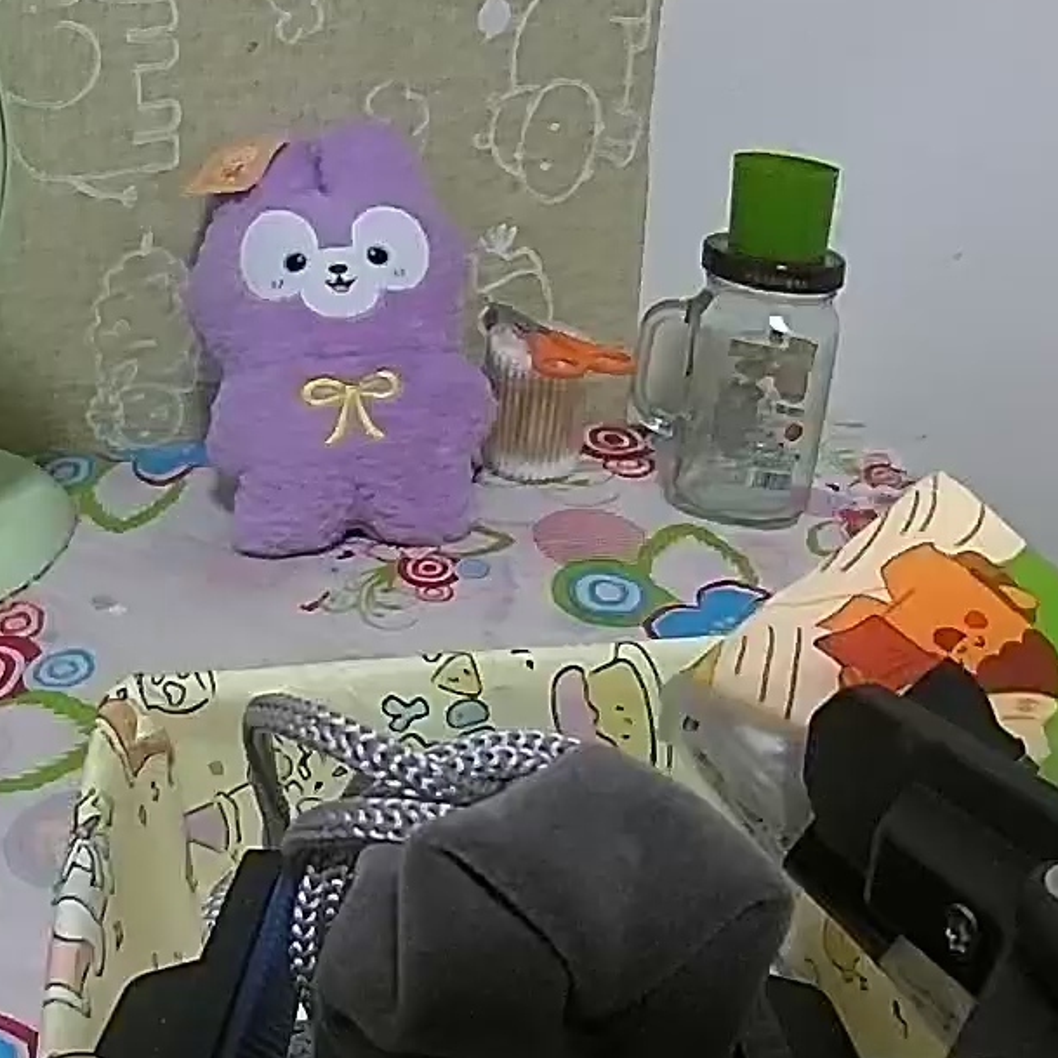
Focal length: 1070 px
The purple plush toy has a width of 12.0 centimetres.
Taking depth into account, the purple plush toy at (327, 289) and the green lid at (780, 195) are 21.8 centimetres apart.
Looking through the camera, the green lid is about 46.2 centimetres away.
